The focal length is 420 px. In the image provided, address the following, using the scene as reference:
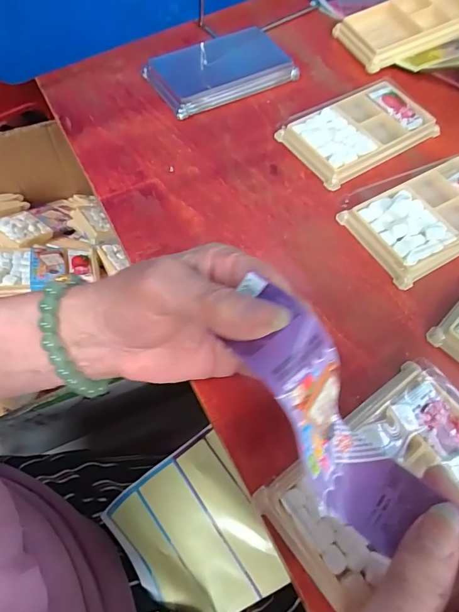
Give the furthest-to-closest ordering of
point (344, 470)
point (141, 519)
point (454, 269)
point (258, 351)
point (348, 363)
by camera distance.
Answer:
point (141, 519), point (454, 269), point (348, 363), point (344, 470), point (258, 351)

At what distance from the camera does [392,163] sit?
37.8cm

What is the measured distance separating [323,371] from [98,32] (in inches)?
23.52

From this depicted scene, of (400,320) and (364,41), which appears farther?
(364,41)

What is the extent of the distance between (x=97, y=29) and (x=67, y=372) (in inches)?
21.17

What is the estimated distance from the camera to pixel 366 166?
0.367 metres

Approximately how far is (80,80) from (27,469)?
0.373m

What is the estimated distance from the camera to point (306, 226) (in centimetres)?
33.7

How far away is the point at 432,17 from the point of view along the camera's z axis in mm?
446

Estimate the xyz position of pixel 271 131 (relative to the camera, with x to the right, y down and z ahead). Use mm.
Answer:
(39, -162, 383)

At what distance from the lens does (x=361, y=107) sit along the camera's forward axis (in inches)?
15.81

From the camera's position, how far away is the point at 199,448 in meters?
0.403

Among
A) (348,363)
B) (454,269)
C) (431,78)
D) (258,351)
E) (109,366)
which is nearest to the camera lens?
(258,351)

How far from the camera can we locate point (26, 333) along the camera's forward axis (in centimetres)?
22.5

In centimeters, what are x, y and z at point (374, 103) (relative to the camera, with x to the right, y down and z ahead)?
(14.0, -19.6, 40.2)

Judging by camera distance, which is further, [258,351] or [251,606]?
[251,606]

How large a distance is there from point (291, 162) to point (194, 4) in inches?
11.22

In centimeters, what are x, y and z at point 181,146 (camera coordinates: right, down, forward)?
(-4.3, -14.2, 36.9)

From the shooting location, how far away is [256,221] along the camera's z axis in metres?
0.336

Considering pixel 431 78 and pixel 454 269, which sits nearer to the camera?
pixel 454 269

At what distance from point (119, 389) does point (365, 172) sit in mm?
344

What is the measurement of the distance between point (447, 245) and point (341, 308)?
10.0 cm

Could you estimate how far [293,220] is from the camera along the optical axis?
33.8 centimetres
